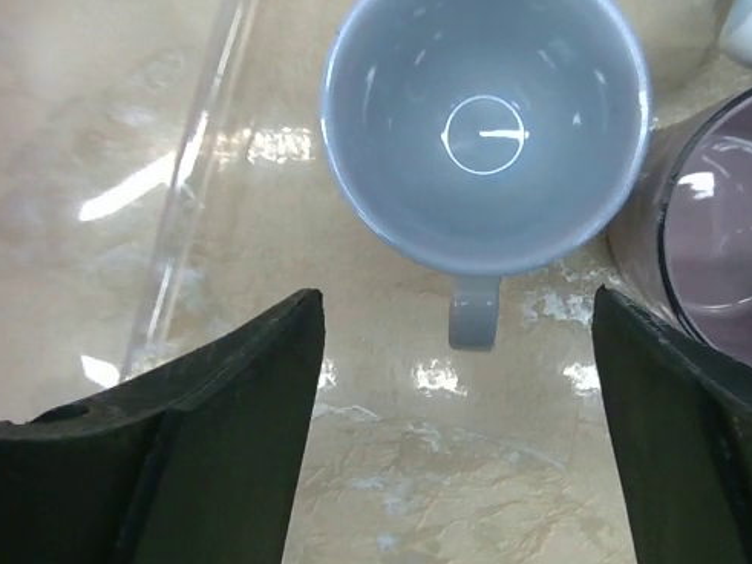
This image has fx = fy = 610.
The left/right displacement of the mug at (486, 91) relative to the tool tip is 0.01m right.
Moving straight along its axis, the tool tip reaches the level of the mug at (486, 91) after 0.09m.
